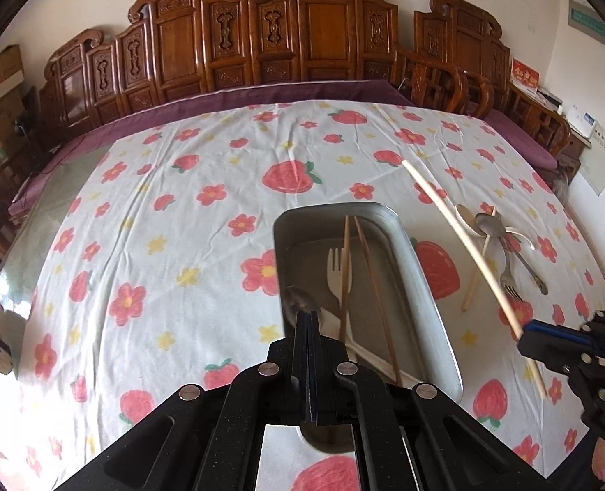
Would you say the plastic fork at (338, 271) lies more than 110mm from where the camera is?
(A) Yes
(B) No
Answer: A
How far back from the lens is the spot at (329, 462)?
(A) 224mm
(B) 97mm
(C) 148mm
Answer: C
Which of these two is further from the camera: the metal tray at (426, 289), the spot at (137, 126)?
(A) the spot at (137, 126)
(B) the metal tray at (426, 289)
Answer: A
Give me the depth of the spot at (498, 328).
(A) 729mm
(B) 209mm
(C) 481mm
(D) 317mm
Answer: B
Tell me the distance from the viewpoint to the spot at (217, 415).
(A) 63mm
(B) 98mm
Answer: A
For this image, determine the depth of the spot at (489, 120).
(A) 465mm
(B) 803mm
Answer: B
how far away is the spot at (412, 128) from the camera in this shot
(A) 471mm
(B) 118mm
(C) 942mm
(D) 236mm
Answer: A
